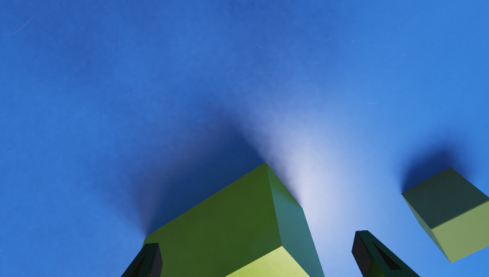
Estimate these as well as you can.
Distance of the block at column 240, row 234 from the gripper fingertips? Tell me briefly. The fingertips are 0.9 inches from the block at column 240, row 234.
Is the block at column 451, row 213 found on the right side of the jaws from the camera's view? yes
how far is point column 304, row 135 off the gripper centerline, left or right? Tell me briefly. Looks like 1.4 inches right.
